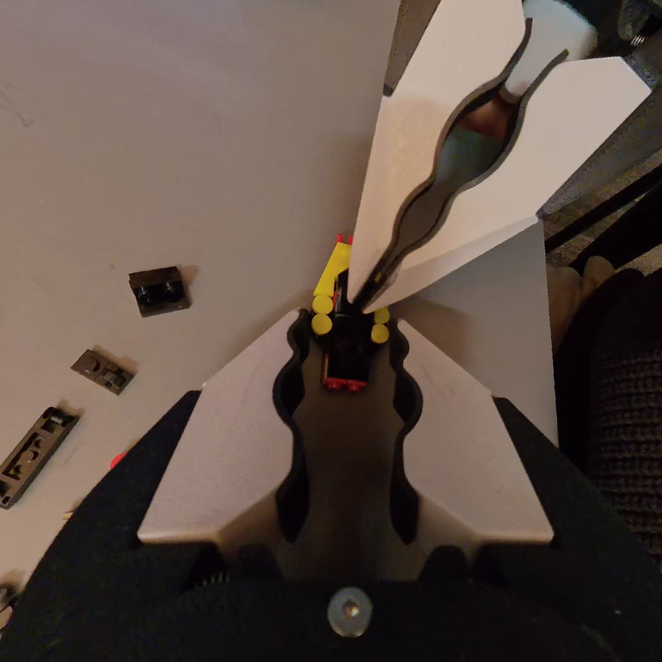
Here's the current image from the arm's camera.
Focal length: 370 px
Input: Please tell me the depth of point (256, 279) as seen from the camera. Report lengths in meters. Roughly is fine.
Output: 0.16 m.
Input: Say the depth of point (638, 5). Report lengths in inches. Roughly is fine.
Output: 4 in.
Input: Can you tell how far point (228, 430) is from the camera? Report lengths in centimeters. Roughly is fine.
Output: 8 cm.
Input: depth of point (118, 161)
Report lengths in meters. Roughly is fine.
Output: 0.15 m.
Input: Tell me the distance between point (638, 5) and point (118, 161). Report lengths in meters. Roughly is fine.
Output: 0.17 m.
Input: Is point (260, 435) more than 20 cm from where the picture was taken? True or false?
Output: False.
